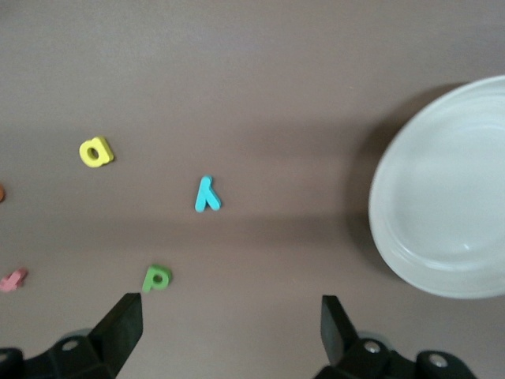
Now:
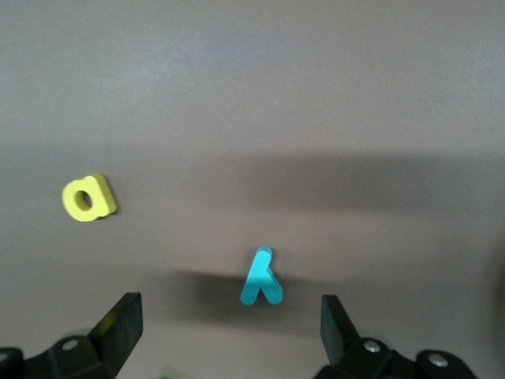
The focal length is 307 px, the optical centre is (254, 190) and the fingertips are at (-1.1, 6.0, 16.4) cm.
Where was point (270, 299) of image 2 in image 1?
[213, 206]
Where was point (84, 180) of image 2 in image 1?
[92, 140]
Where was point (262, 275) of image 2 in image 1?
[206, 193]
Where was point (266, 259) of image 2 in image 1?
[208, 182]
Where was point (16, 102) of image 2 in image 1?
[42, 93]
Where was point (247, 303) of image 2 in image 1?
[199, 211]
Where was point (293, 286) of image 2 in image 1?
[226, 198]
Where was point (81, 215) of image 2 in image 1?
[92, 163]
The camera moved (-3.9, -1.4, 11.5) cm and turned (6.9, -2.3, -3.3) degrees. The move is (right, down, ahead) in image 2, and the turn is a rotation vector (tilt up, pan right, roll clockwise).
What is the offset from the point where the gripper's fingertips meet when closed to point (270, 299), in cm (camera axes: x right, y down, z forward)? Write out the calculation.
Match in image 1: (213, 206)
Lens distortion: small
Corrected for the turn = (213, 206) rotated by (-6.9, 2.3, 3.3) degrees = (223, 241)
Shift in y = 241 - 299 = -58 px
Pixels from centre = 241 - 190 = 51 px
Depth = (focal length · move down - pixels from centre · move ahead) / shift = (307 · (-1.4) - 51 · 11.5) / (-58) = (-429.8 - 586.5) / (-58) = -1016.3 / (-58) = 17.5 cm
Right of the camera = (x - centre x) · depth / focal length = (270 - 254) · 17.5 / 307 = 0.9 cm
Down from the camera = (y - centre y) · depth / focal length = (299 - 190) · 17.5 / 307 = 6.2 cm
From the fingertips = (right, down, depth) - fingertips = (0.9, 6.2, 17.5) - (-1.1, 6.0, 16.4) = (2.0, 0.2, 1.1) cm
If I closed now, would that point be between the fingertips? maybe
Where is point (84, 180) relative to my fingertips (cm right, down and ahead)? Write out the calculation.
Match in image 1: (92, 140)
Lens distortion: small
Corrected for the turn = (92, 140) rotated by (-6.9, 2.3, 3.3) degrees = (111, 169)
Shift in x = 111 - 84 = 27 px
Pixels from centre = 111 - 254 = -143 px
Depth = (focal length · move right - pixels from centre · move ahead) / shift = (307 · (-3.9) - (-143) · 11.5) / 27 = (-1197.3 - (-1644.5)) / 27 = 447.2 / 27 = 16.6 cm
Right of the camera ≈ -9.4 cm
Down from the camera ≈ -0.6 cm
From the fingertips = (right, down, depth) - fingertips = (-9.4, -0.6, 16.6) - (-1.1, 6.0, 16.4) = (-8.3, -6.6, 0.2) cm
If I closed now, would that point be between the fingertips? no
